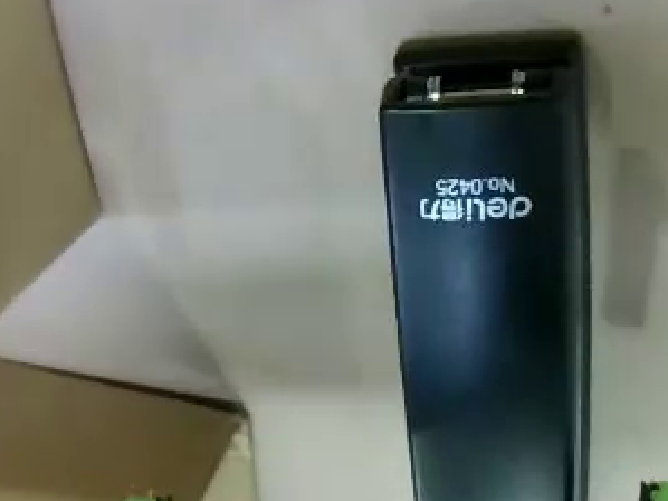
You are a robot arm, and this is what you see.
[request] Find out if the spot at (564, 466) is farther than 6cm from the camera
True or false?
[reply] true
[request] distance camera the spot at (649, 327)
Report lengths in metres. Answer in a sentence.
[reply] From the lens, the spot at (649, 327) is about 0.157m away.
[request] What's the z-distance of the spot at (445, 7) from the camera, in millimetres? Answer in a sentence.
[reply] From the lens, the spot at (445, 7) is about 137mm away.
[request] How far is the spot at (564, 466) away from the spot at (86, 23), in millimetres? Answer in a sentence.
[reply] Taking depth into account, the spot at (564, 466) and the spot at (86, 23) are 123mm apart.
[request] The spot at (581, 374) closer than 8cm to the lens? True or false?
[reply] false
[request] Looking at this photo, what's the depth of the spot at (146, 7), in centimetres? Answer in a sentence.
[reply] In camera coordinates, the spot at (146, 7) has a depth of 15.2cm.
